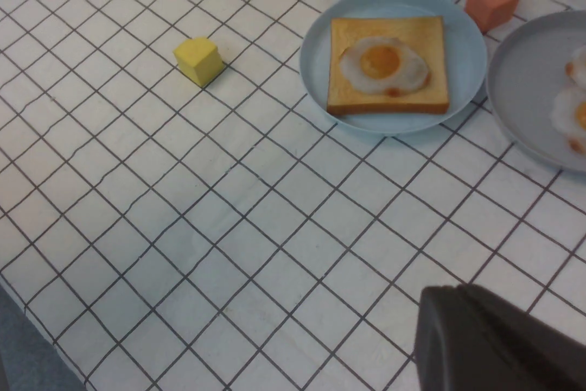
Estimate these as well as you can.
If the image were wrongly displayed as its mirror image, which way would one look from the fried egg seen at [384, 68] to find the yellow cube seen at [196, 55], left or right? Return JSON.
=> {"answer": "right"}
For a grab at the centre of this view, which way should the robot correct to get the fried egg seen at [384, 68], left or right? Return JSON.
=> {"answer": "right"}
